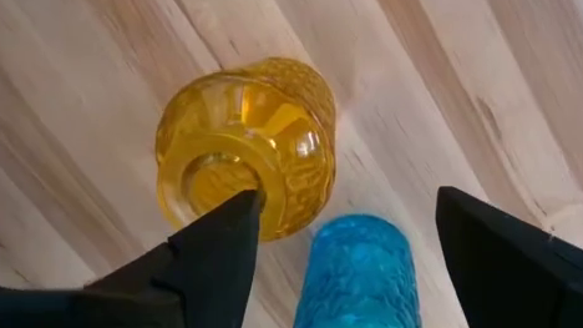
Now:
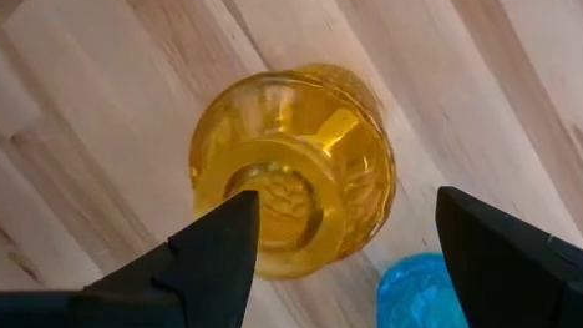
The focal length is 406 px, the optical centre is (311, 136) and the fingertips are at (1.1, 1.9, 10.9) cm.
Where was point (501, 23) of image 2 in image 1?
[412, 3]
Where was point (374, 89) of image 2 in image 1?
[302, 66]
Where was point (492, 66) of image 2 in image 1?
[405, 43]
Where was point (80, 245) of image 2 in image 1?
[37, 207]
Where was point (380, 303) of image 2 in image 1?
[312, 259]
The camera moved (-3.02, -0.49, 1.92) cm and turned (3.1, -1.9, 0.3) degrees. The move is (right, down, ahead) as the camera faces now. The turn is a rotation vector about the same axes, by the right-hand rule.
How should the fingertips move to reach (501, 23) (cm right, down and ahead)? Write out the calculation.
Same point in image 1: (412, 3)
Lens distortion: small
Without the rotation = (412, 3) rotated by (-3.1, 1.9, -0.3) degrees = (424, 25)
Shift in x = 424 − 501 = -77 px
Pixels from centre = 424 − 311 = 113 px
Depth = (focal length × move right − pixels from centre × move ahead) / shift = (406 × (-3.02) − 113 × 1.92) / (-77) = (-1226.12 − 216.96) / (-77) = -1443.08 / (-77) = 18.7 cm
Right of the camera = (x − centre x) × depth / focal length = (501 − 311) × 18.7 / 406 = 8.8 cm
Down from the camera = (y − centre y) × depth / focal length = (23 − 136) × 18.7 / 406 = -5.2 cm
From the fingertips = (right, down, depth) − fingertips = (8.8, -5.2, 18.7) − (1.1, 1.9, 10.9) = (7.7, -7.1, 7.8) cm
If I closed now, would that point be between the fingertips? no
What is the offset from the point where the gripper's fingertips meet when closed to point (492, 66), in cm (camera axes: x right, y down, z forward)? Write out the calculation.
Same point in image 1: (405, 43)
Lens distortion: small
Without the rotation = (405, 43) rotated by (-3.1, 1.9, -0.3) degrees = (418, 65)
Shift in x = 418 − 492 = -74 px
Pixels from centre = 418 − 311 = 107 px
Depth = (focal length × move right − pixels from centre × move ahead) / shift = (406 × (-3.02) − 107 × 1.92) / (-74) = (-1226.12 − 205.44) / (-74) = -1431.56 / (-74) = 19.3 cm
Right of the camera = (x − centre x) × depth / focal length = (492 − 311) × 19.3 / 406 = 8.6 cm
Down from the camera = (y − centre y) × depth / focal length = (66 − 136) × 19.3 / 406 = -3.3 cm
From the fingertips = (right, down, depth) − fingertips = (8.6, -3.3, 19.3) − (1.1, 1.9, 10.9) = (7.5, -5.2, 8.4) cm
If I closed now, would that point be between the fingertips? no
